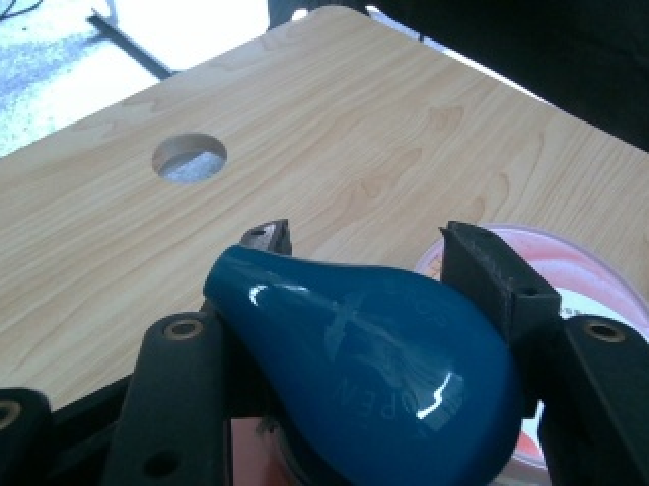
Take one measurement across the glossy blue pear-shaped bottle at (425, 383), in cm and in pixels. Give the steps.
Actual size ~ 4.6 cm
Opposite edges: (254, 358), (521, 397)
Size in pixels = sqrt((521 - 254)**2 + (397 - 358)**2) = 270 px
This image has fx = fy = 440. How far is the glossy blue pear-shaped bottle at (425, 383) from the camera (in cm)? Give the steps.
Depth = focal length * actual size / size in pixels = 440 * 4.6 / 270 = 7.5 cm
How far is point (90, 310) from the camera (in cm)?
22.6
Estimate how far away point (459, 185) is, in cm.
30.1
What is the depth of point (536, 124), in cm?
34.9
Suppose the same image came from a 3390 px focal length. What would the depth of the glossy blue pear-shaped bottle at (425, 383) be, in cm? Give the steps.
Depth = focal length * actual size / size in pixels = 3390 * 4.6 / 270 = 57.8 cm
